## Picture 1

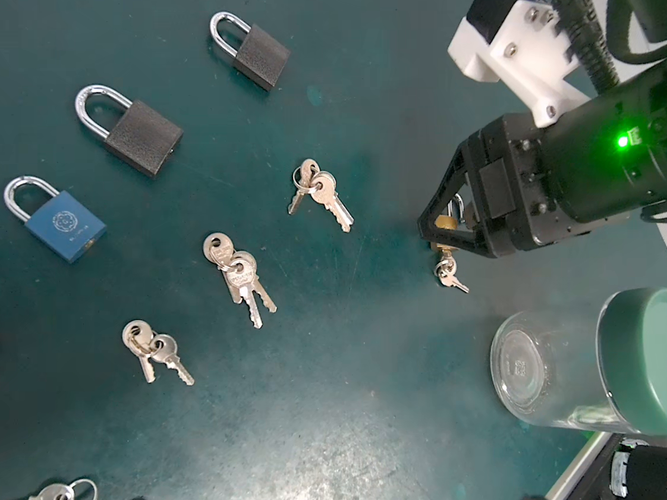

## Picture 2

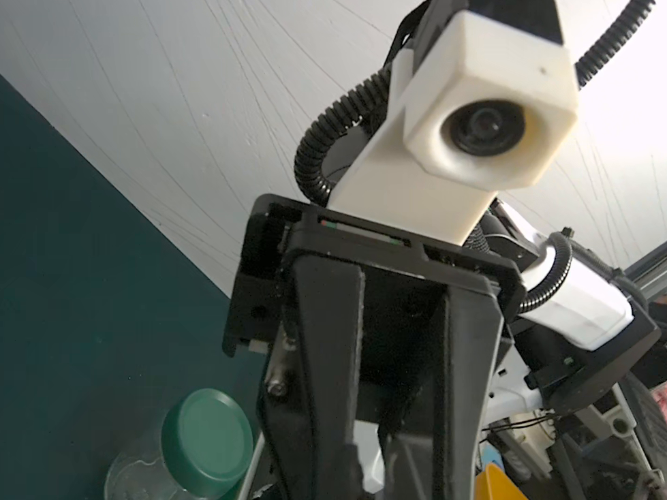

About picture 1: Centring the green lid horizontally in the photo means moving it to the left.
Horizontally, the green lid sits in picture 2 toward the left.
